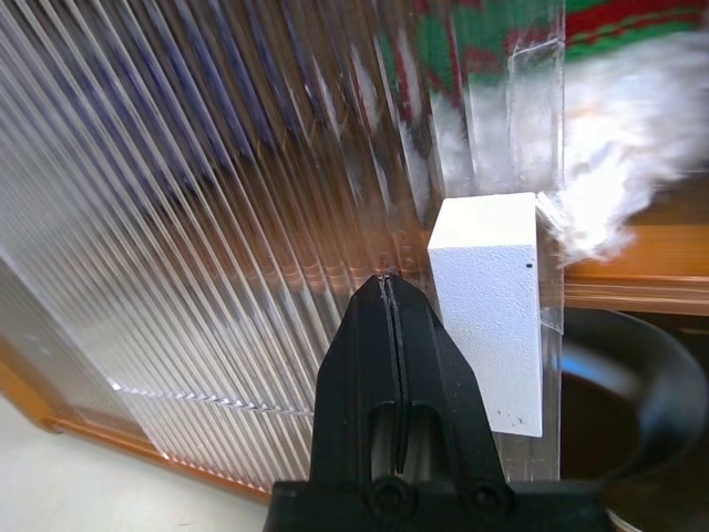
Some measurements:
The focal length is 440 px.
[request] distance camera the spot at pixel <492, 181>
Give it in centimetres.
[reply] Estimated at 10.6 centimetres.
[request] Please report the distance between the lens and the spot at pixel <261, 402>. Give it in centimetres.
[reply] That's 23.4 centimetres.
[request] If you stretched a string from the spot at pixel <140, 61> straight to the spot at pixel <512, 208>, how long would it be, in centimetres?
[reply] Straight line: 11.8 centimetres.
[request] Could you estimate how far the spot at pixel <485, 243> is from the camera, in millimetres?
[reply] 87 millimetres or so.
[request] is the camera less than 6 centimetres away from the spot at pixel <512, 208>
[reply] No.
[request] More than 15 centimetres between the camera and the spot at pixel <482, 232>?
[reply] No.
